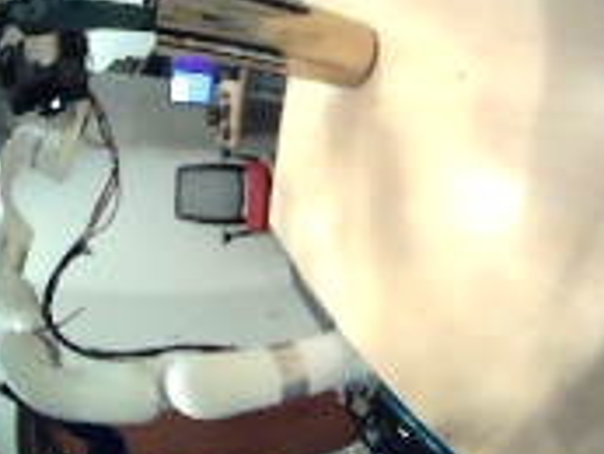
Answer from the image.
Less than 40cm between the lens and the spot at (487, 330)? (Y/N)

Y

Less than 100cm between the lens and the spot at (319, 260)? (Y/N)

Y

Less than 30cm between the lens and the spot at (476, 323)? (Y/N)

Y

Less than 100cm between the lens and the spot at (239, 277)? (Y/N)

N

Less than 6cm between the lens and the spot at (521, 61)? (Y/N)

N

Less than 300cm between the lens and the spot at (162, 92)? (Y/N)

Y

